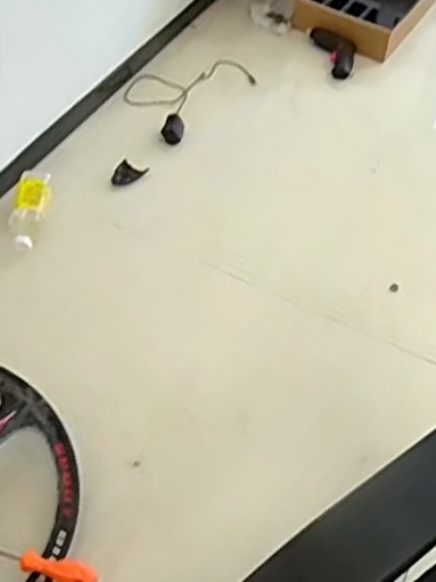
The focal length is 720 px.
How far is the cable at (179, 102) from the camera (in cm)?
159.0
